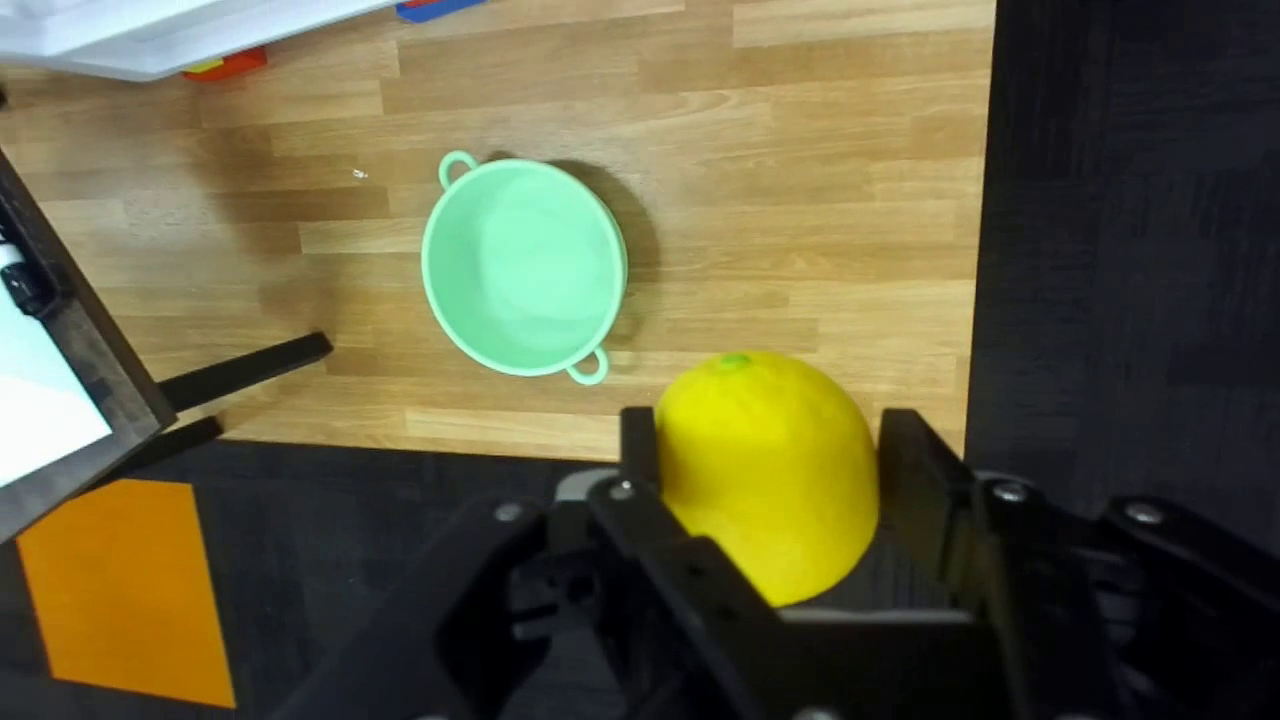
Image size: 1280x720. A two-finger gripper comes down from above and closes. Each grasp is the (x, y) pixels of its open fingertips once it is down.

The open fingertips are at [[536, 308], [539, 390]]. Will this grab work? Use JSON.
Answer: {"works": true}

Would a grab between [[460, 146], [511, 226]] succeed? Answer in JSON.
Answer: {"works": true}

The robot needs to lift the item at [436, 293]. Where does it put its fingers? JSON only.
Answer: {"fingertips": [[419, 233], [505, 257]]}

